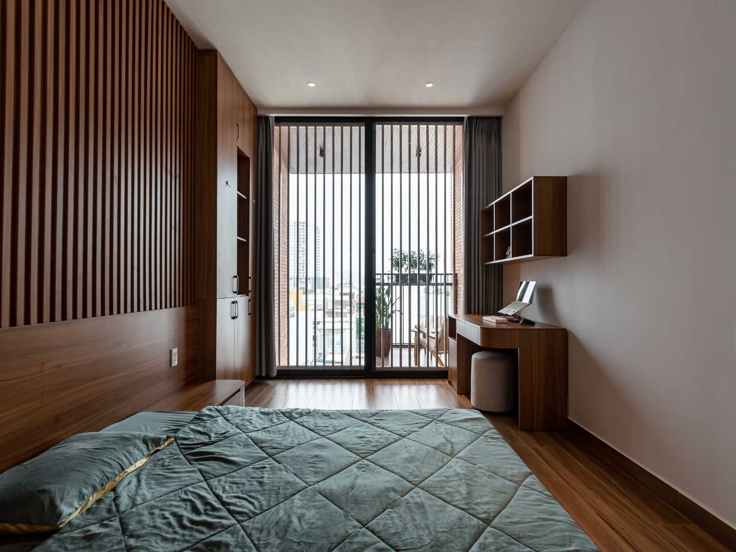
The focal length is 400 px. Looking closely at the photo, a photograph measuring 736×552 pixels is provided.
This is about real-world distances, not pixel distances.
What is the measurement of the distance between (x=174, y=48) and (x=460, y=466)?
3128mm

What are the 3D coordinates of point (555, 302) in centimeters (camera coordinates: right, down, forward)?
(152, 21, 324)

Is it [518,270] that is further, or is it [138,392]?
[518,270]

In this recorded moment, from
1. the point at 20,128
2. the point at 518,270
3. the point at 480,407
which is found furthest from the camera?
the point at 518,270

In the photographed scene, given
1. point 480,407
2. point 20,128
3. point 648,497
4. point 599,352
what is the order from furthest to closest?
1. point 480,407
2. point 599,352
3. point 648,497
4. point 20,128

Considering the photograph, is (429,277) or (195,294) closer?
(195,294)

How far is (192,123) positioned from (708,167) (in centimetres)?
316

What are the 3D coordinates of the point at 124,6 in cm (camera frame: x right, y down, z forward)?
(-135, -150, 217)

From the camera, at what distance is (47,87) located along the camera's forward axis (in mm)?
1629

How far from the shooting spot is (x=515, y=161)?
4.11 metres

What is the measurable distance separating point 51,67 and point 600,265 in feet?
10.1

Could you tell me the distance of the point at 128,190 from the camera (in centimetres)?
220

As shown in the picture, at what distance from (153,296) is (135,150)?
2.84ft

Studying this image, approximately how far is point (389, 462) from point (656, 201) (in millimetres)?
1869

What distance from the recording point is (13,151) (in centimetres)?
147

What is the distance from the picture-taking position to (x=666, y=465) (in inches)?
78.7

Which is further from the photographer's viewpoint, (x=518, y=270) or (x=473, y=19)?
(x=518, y=270)

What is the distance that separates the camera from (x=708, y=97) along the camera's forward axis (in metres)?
1.73

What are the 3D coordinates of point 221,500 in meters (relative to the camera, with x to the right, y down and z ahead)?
(-0.41, 0.62, 1.11)

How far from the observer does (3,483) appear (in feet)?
3.52

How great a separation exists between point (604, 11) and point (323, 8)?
183 cm

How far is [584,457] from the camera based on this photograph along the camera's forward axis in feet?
8.35

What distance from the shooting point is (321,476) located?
1241 mm
